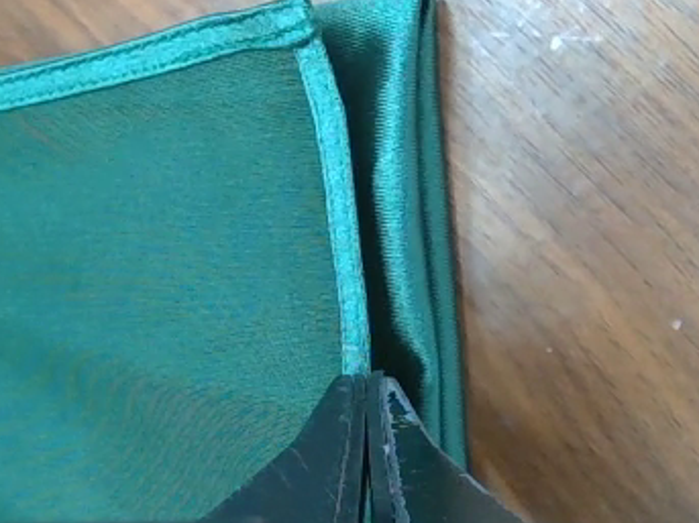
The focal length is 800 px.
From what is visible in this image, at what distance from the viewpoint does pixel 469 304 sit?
0.541ft

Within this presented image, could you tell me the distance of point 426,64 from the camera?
160 mm

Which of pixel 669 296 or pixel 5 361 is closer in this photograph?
pixel 669 296

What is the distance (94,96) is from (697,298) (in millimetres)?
134

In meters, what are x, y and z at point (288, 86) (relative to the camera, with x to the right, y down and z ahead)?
(-0.012, -0.035, 0.163)

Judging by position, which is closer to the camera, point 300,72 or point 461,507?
point 461,507

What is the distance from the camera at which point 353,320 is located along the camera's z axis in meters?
0.161

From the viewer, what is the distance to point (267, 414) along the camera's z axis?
177 mm

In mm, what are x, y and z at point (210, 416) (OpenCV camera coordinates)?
(-32, 36, 184)

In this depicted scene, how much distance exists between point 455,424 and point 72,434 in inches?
3.90

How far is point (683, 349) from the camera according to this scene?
149 mm

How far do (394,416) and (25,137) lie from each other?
0.122 meters

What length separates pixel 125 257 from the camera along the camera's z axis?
0.188 m

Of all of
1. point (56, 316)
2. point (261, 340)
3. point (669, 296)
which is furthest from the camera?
point (56, 316)

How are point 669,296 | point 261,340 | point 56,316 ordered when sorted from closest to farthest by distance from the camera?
point 669,296, point 261,340, point 56,316

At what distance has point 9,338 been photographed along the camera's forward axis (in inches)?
8.08

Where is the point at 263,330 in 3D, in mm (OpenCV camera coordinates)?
(-19, 15, 175)

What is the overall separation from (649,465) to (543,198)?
5.7 centimetres

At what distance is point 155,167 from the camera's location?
0.180 meters

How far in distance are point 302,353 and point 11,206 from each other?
84mm

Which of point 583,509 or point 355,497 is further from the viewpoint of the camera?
point 583,509

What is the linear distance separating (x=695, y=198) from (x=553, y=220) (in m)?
0.027

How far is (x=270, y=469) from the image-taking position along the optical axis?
0.097 metres
